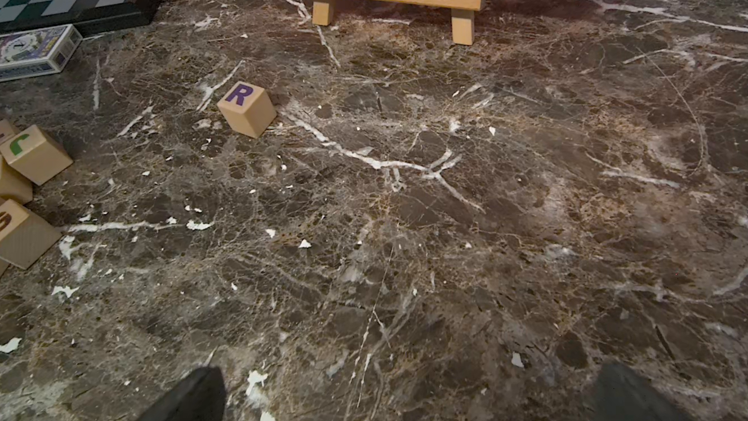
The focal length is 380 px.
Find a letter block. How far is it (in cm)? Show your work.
Location: (248, 109)
Opposite edges: (231, 127), (265, 90)
Size in the image = √((265 − 231)² + (127 − 90)²) = 50 px
Real size ≈ 4.1 cm
Depth = focal length × real size / size in the image = 380 × 4.1 / 50 = 31.2 cm
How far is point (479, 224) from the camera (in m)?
0.257
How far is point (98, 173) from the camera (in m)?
0.319
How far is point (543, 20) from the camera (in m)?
0.374
